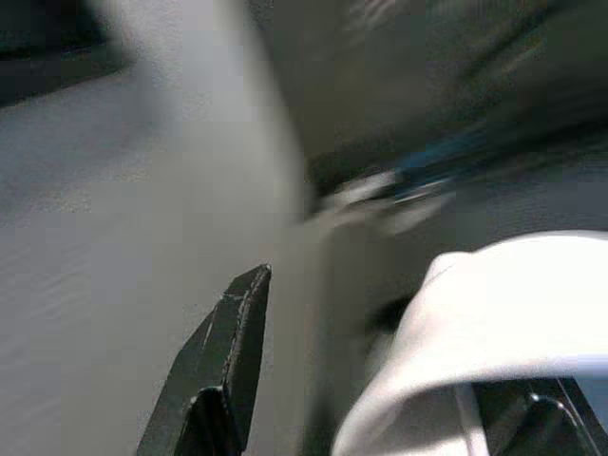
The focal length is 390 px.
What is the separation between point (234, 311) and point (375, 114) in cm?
25.9

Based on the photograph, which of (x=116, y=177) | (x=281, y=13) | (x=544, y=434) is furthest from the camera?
(x=116, y=177)

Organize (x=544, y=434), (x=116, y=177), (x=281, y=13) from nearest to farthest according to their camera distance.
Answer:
(x=544, y=434), (x=281, y=13), (x=116, y=177)

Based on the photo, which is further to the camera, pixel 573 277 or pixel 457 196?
pixel 457 196

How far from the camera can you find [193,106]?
497mm

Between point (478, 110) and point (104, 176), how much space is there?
336 millimetres

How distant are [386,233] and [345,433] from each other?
0.23m

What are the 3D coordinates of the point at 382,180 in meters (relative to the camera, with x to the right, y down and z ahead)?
(0.064, -0.037, 0.316)

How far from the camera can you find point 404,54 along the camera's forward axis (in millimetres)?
287

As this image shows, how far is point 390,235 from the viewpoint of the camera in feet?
0.98

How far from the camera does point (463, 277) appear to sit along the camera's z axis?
0.09 metres

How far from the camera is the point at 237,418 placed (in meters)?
0.07

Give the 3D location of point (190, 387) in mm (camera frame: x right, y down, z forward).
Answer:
(-21, 29, 70)

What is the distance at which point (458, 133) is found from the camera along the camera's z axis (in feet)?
1.01

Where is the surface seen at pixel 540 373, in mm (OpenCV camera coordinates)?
(42, 26, 68)

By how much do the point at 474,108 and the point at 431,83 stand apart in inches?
1.57

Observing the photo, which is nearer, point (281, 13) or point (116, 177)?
point (281, 13)

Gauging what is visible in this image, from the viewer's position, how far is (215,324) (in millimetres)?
82

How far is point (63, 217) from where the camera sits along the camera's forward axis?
30.3 centimetres

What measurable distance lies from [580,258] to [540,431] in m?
0.04

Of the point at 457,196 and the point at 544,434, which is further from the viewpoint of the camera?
the point at 457,196

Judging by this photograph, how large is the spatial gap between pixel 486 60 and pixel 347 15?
10.8 cm

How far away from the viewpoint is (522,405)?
6.8 cm
